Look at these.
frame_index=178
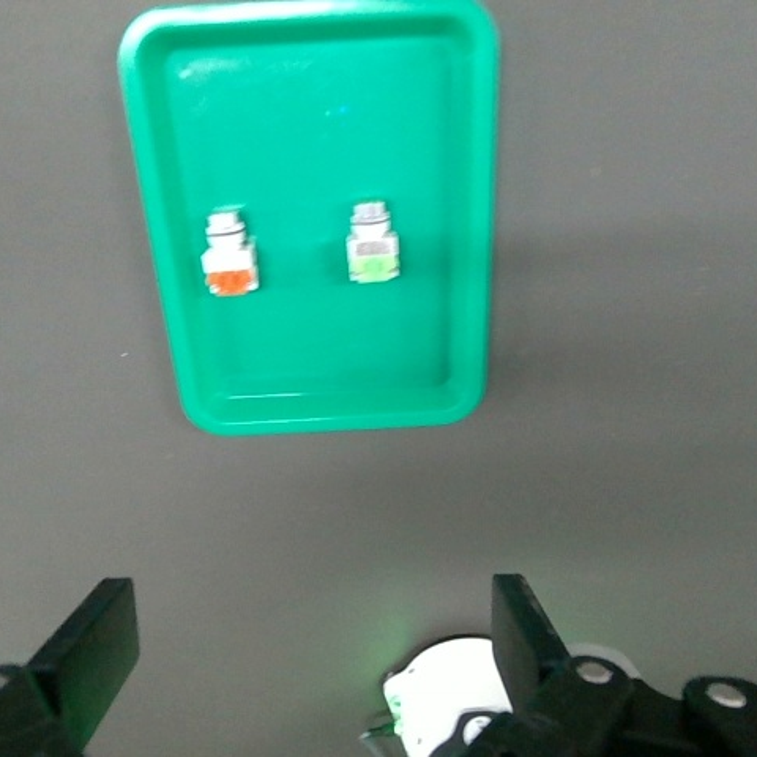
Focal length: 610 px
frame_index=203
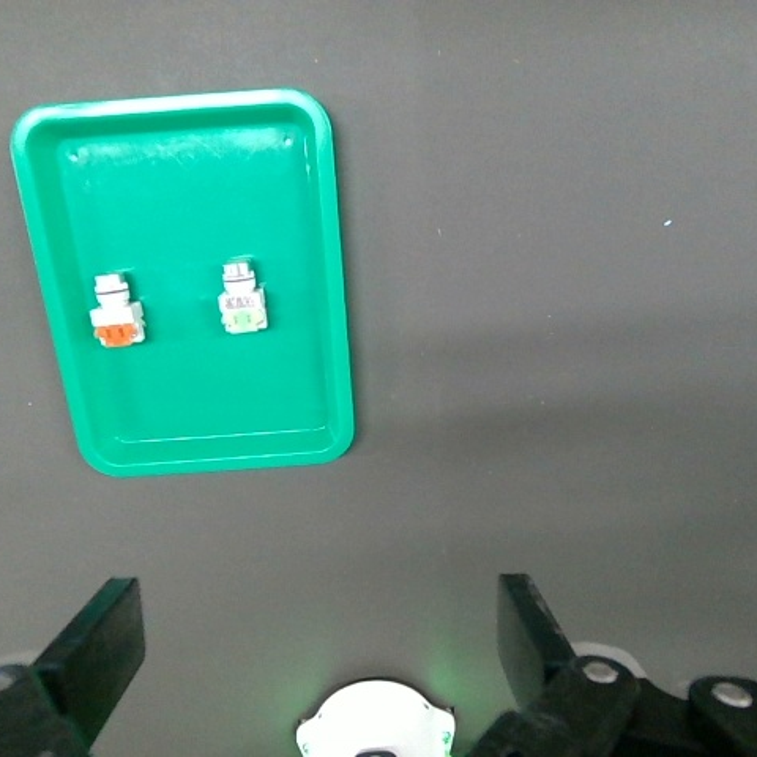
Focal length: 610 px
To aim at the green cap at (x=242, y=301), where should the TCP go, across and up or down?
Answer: 9.6 cm to the left, 10.2 cm up
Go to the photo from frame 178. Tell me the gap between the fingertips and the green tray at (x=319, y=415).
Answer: 38.4 cm
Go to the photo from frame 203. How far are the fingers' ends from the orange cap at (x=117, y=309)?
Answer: 44.9 cm
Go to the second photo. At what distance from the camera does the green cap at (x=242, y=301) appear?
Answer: 54.1 cm
